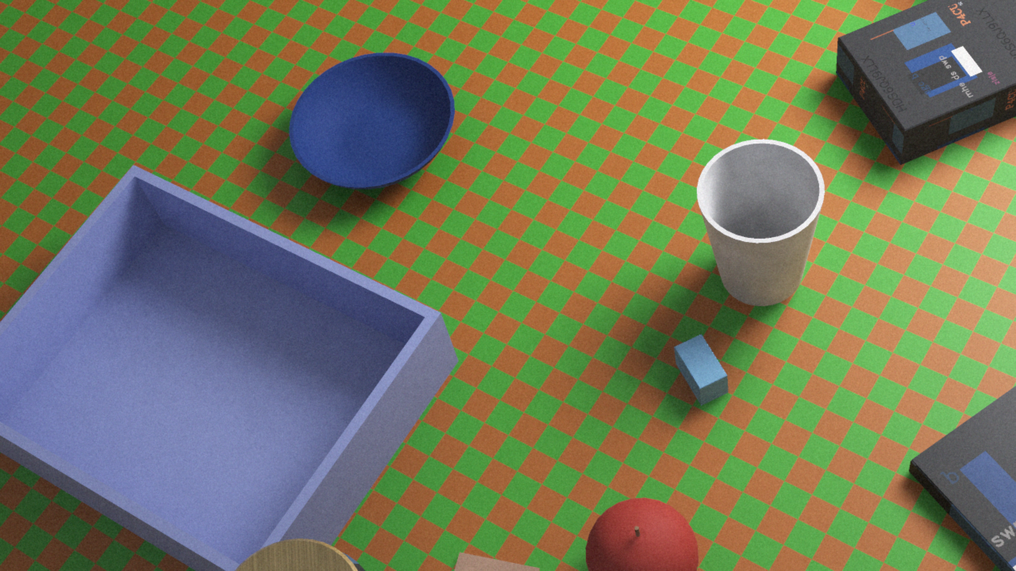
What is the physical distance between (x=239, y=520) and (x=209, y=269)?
0.200 metres

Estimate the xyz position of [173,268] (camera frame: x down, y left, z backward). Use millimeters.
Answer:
(-12, 240, -1095)

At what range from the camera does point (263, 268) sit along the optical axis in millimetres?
1071

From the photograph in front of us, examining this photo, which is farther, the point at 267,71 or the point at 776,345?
the point at 267,71

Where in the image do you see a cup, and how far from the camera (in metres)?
(760, 208), 1.011 metres

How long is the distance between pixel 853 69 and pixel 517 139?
0.244 m

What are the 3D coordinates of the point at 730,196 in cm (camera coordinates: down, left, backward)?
(-5.8, -14.5, -99.5)

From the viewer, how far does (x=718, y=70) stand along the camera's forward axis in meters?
1.119

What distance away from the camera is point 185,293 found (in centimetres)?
108.2

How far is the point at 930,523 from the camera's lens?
91.7 cm

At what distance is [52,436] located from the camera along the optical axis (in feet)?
3.400

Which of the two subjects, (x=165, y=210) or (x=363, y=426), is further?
(x=165, y=210)

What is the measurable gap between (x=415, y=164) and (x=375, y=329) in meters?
0.135

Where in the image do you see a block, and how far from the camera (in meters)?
(701, 369), 0.966 meters

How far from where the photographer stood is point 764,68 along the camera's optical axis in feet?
3.655

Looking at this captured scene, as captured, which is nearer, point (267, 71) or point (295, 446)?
point (295, 446)

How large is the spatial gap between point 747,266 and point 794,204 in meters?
0.063

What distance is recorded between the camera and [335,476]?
93.3 cm

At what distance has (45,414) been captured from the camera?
1.047 meters
